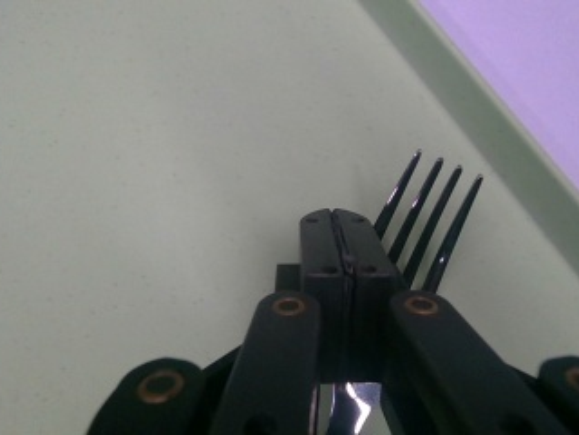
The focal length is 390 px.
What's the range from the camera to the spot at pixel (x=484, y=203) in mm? 118
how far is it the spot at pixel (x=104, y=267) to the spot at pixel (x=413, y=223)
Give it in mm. 92
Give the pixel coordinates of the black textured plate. No black textured plate in this image
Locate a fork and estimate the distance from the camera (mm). (x=431, y=218), 117 mm
